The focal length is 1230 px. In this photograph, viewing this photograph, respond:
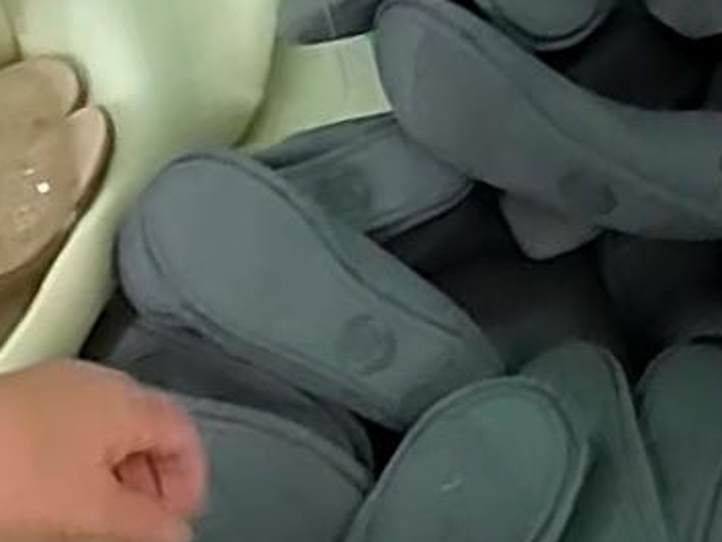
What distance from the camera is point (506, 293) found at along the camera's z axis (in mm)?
848

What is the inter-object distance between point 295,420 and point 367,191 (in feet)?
0.474

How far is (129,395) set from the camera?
17.98 inches

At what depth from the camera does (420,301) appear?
721 millimetres

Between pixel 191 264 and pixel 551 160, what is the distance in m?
0.220

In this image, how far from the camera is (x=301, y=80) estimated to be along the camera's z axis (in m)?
0.929

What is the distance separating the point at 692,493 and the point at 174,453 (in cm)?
34.4

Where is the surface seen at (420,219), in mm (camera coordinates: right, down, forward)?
(36, -31, 752)

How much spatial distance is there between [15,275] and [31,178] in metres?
0.063

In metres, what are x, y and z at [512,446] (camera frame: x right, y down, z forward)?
(0.080, 0.093, 0.648)

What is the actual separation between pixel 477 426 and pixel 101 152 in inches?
12.46

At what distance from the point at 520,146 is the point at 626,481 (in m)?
0.198

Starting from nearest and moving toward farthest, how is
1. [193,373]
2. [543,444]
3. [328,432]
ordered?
[543,444] → [328,432] → [193,373]

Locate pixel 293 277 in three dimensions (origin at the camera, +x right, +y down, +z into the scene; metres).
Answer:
(-0.039, 0.004, 0.722)

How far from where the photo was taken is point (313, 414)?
28.45 inches

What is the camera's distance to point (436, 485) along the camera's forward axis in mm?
657

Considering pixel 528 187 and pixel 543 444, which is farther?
pixel 528 187

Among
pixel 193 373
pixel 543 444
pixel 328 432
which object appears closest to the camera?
pixel 543 444

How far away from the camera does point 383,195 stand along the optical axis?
0.743 meters

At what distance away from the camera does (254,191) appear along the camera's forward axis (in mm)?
724

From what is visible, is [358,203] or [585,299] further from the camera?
[585,299]

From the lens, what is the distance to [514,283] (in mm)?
847

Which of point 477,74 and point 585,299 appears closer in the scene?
point 477,74
